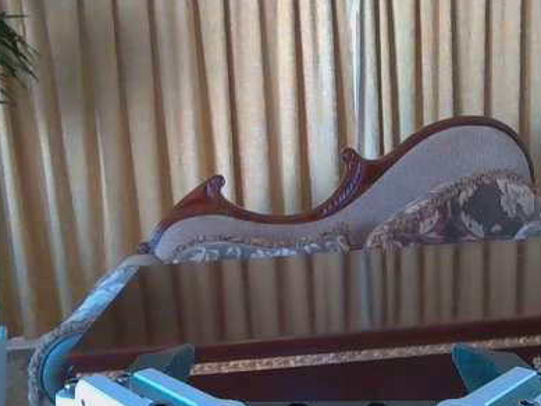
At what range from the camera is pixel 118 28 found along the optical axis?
270.9 centimetres

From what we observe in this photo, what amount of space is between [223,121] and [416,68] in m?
1.033

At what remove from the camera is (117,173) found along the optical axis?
2.808 meters

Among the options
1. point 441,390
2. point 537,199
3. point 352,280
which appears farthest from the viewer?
point 537,199

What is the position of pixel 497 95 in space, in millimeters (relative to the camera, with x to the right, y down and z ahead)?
(1197, -569, 2857)

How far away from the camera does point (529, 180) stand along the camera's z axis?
226.3 centimetres

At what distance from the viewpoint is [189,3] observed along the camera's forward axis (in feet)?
8.892

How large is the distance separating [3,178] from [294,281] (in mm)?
2267

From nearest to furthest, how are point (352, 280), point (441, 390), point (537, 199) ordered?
1. point (441, 390)
2. point (352, 280)
3. point (537, 199)

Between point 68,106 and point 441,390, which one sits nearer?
point 441,390

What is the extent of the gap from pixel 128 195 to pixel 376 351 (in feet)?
7.587

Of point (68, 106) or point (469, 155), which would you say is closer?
point (469, 155)

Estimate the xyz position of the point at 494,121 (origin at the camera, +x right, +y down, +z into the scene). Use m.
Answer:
(0.945, -0.343, 2.280)

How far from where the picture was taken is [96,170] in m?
2.798

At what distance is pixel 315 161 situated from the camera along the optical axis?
2.819m

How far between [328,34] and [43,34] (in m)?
1.367

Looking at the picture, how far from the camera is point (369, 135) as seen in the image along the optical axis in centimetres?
280.5

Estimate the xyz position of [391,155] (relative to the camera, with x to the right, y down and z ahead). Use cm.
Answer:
(51.4, -20.2, 231.2)

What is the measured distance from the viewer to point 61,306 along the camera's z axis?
2841mm

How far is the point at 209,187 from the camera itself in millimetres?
2270

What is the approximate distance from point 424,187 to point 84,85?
1.693 m

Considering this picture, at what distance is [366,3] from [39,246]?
80.27 inches

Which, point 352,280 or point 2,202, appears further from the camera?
point 2,202
